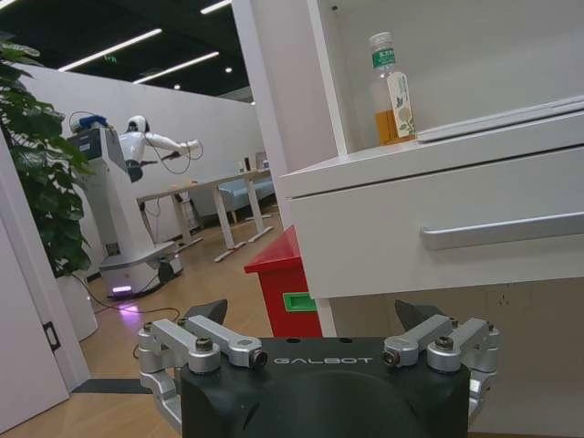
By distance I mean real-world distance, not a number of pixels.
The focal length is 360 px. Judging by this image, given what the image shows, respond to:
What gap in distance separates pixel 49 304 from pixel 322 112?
1342mm

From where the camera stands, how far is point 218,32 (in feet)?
20.279

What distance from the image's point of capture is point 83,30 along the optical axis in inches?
219.44

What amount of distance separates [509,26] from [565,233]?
654 mm

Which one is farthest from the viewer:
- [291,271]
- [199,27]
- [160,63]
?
[160,63]

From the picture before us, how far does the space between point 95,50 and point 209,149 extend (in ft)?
8.963

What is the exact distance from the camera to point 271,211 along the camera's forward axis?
5.145 m

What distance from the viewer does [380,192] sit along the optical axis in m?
0.359

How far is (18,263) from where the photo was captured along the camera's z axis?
1380mm

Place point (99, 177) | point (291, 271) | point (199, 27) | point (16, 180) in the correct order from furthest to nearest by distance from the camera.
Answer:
point (199, 27), point (99, 177), point (16, 180), point (291, 271)

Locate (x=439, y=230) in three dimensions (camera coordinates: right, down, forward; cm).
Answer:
(13.6, 0.5, 33.5)

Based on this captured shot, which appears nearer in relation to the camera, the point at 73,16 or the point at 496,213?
the point at 496,213

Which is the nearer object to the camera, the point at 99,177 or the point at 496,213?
the point at 496,213

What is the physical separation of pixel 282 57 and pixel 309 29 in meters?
0.093

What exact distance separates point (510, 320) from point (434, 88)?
0.548 metres

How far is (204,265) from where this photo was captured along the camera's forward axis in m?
3.070

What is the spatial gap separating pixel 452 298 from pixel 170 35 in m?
6.711

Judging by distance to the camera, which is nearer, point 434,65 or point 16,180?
point 434,65

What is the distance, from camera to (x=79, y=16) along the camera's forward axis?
5.210 m

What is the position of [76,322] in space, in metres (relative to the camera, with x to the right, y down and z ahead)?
(-1.230, 0.552, 2.023)

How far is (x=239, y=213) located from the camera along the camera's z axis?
5.240 metres

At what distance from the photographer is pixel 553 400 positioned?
80.2 cm

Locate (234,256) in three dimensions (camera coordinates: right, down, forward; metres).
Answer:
(-0.508, 0.277, 3.126)
